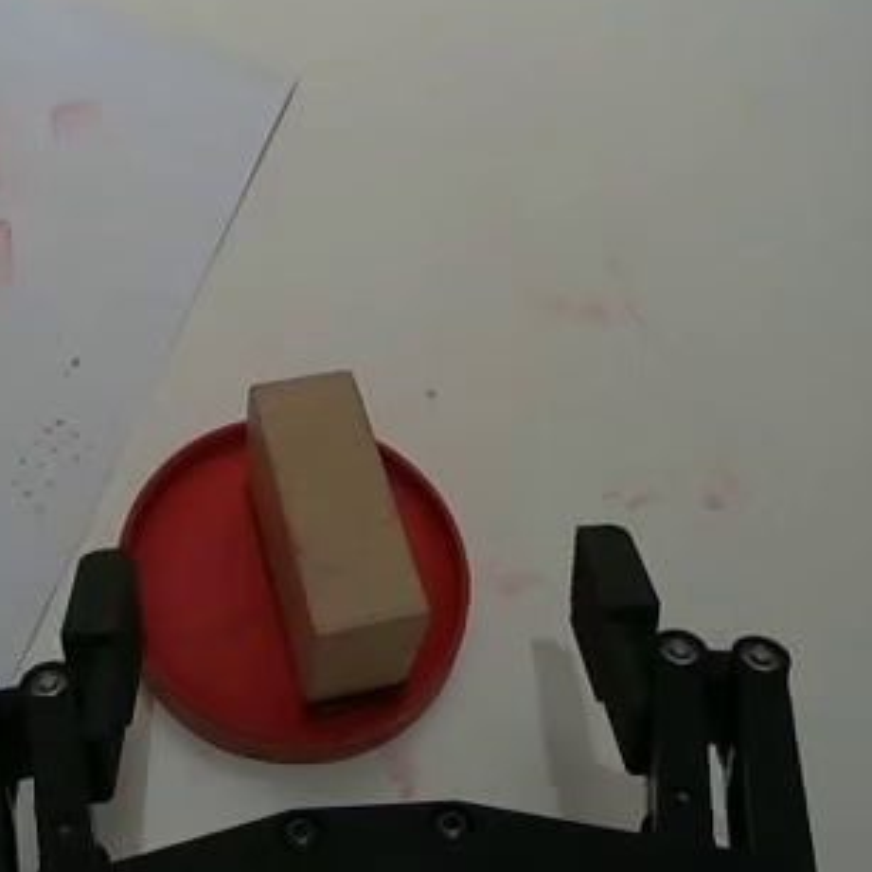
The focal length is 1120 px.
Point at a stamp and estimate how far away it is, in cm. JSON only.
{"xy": [336, 526], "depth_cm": 18.6}
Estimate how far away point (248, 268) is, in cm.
26.1
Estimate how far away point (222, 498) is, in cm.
21.8
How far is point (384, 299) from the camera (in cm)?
26.2
